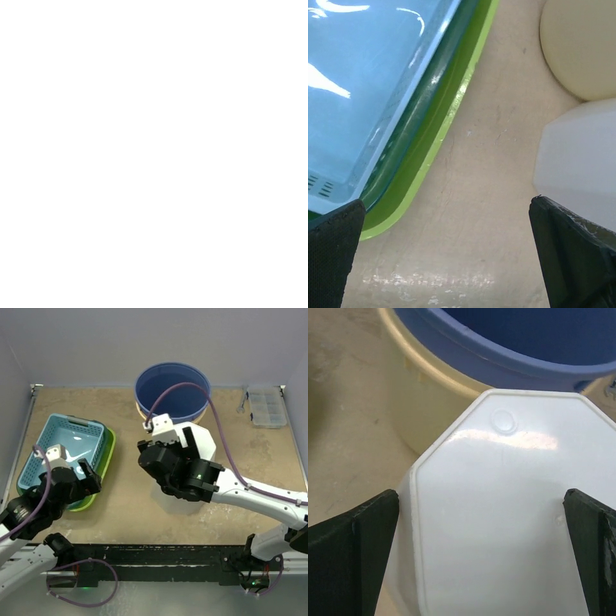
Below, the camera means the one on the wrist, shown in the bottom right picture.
Prompt: In order to align with the base-up white container at x=541, y=462, should the arm translate left or right? Format: JSON
Response: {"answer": "right"}

